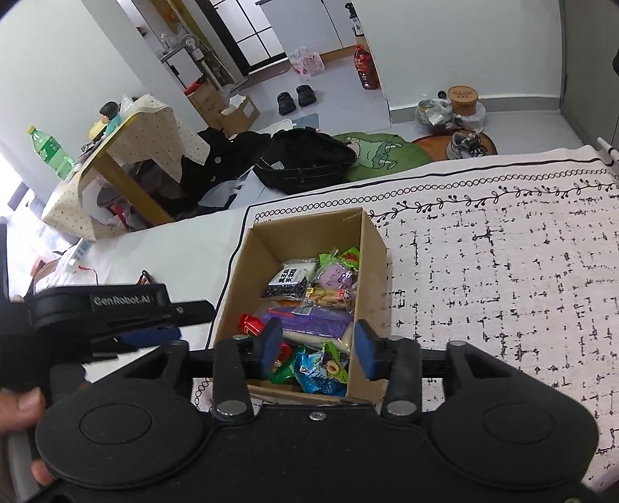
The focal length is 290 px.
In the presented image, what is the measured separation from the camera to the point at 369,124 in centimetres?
130.7

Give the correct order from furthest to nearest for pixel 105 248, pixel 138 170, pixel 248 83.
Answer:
pixel 248 83, pixel 138 170, pixel 105 248

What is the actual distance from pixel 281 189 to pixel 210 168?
0.534 m

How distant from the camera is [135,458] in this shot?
34mm

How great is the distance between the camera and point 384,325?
29.7cm

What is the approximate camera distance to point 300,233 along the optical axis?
1.161ft

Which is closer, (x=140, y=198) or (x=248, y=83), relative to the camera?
(x=140, y=198)

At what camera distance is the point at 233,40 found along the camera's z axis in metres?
2.299

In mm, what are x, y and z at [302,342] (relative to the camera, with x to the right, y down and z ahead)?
(-16, 90, 286)

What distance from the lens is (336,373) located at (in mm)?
252

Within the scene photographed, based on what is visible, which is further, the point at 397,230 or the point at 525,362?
the point at 397,230

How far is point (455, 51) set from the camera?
892 mm

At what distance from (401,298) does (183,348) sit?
0.285 meters

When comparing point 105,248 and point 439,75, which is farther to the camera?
point 439,75

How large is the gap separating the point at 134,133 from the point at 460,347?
4.241ft

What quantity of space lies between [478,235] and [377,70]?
1099 mm

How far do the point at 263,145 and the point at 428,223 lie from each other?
126.1cm

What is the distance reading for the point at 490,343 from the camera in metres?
0.254

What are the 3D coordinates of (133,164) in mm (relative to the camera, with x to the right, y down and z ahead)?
(-884, -433, 1131)

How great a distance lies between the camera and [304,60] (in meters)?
1.886

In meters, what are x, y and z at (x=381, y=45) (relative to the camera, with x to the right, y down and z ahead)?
(0.267, -0.884, 0.963)

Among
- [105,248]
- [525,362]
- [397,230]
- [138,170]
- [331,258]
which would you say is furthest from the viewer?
[138,170]

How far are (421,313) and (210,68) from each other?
122.74 inches
